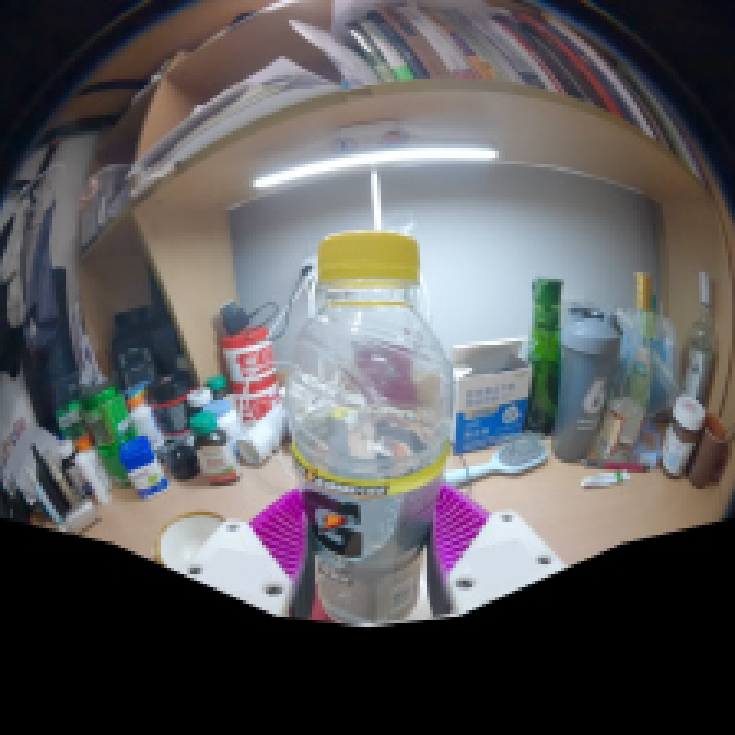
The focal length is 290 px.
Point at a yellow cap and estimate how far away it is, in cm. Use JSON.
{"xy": [372, 260], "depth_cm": 8.2}
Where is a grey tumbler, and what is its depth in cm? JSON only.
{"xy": [585, 378], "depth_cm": 28.8}
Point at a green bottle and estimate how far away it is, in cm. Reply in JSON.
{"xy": [546, 352], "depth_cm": 37.9}
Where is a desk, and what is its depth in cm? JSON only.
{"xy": [575, 510], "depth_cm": 25.0}
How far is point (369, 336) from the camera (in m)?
0.082
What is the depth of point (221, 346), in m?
0.554
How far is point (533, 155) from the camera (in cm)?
29.8
